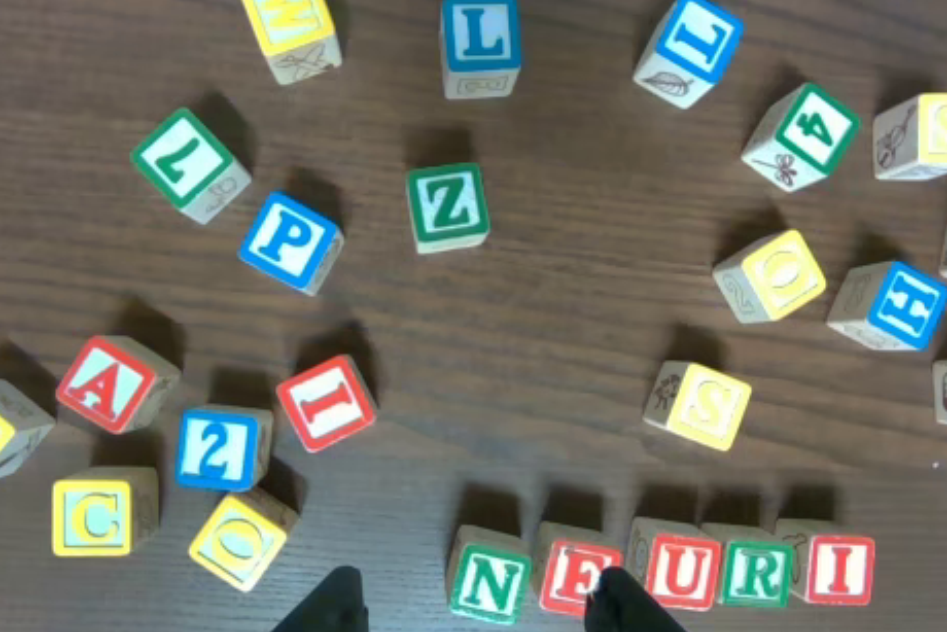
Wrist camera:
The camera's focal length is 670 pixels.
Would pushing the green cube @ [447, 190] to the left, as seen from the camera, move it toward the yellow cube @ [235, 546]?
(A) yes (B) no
A
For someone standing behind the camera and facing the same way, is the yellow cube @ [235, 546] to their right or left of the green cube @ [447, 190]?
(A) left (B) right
A
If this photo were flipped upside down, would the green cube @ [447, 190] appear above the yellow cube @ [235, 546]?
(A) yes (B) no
B
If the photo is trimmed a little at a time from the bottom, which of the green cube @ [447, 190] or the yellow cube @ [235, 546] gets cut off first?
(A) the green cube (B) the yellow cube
B
